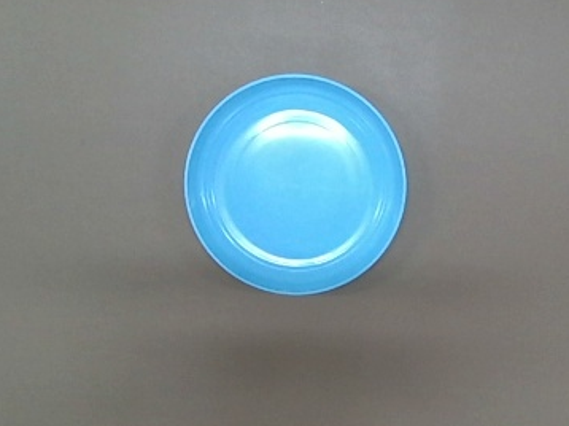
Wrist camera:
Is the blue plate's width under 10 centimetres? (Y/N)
N.

